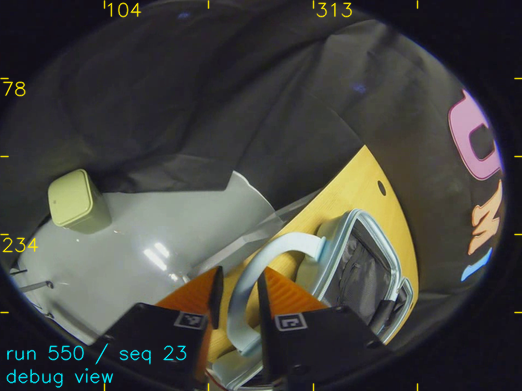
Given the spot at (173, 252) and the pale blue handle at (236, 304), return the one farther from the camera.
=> spot at (173, 252)
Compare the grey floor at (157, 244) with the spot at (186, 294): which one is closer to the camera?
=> spot at (186, 294)
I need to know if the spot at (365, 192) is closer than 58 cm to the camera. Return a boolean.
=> true
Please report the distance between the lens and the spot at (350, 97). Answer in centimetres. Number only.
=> 45.7
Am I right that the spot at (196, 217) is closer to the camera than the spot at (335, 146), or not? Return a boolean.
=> false
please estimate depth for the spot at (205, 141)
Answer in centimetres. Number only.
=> 64.6
